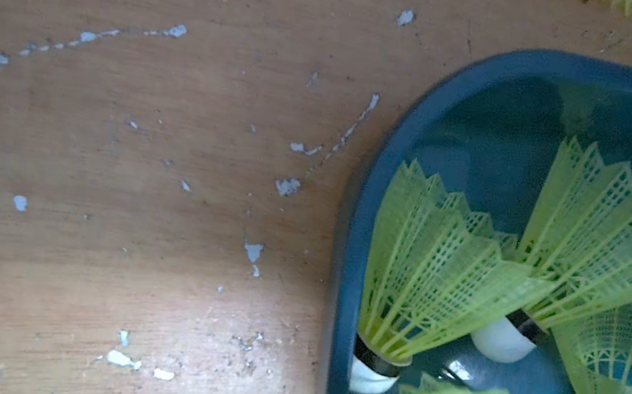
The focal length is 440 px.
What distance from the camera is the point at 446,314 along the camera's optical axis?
134mm

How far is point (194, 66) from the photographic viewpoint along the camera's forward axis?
156 mm

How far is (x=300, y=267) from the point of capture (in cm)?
16.9

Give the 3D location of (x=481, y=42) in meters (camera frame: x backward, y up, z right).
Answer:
(-0.172, 0.054, 0.064)

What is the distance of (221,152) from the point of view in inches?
6.31

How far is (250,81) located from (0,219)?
9.1 centimetres

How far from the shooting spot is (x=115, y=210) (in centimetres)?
15.6

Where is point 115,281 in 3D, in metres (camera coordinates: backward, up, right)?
(-0.158, -0.029, -0.070)

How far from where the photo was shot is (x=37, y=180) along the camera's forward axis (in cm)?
15.2

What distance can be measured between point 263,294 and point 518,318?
0.095m

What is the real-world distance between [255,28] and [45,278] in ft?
0.349

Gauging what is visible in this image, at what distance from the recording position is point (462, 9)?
0.170 metres

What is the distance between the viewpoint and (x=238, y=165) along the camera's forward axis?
16.1cm

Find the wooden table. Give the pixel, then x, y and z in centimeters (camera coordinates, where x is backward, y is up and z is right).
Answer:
(53, 213), at (-15.3, -0.6, -8.6)
